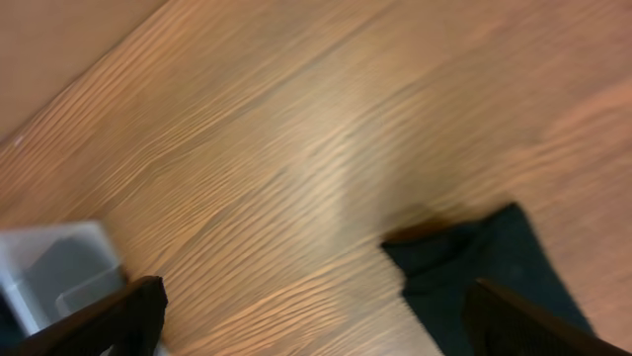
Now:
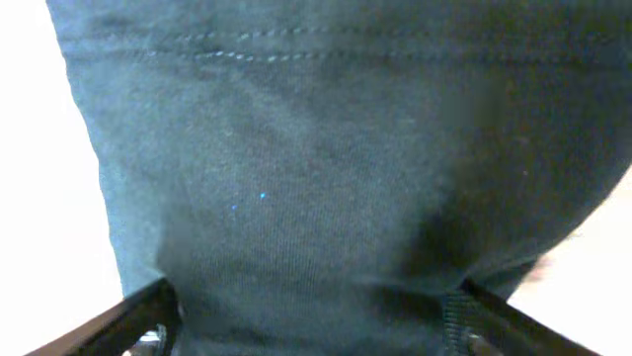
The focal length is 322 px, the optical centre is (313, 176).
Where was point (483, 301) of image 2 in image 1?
on the gripper
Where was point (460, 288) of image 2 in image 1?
on the gripper
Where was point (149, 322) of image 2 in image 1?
on the gripper
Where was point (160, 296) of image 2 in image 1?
on the gripper
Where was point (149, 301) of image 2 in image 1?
on the gripper
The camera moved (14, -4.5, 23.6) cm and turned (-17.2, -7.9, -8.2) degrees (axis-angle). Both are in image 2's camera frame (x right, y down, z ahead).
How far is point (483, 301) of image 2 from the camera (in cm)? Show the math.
In image 1: it moves with the camera, so can't triangulate
Depth ≈ 7.5 cm
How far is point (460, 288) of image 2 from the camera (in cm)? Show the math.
In image 1: it moves with the camera, so can't triangulate
Depth ≈ 8.5 cm
